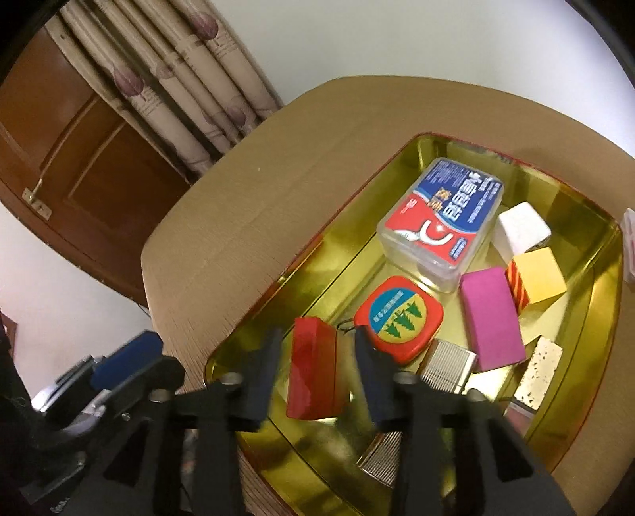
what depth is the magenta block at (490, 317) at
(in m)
0.133 m
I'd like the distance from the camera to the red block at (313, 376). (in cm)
14.5 cm
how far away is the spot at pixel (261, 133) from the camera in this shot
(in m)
0.453 m
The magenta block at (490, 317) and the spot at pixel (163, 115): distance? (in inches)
34.8 in
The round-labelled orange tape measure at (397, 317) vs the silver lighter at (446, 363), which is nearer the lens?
The silver lighter
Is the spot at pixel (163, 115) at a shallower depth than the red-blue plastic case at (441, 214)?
No
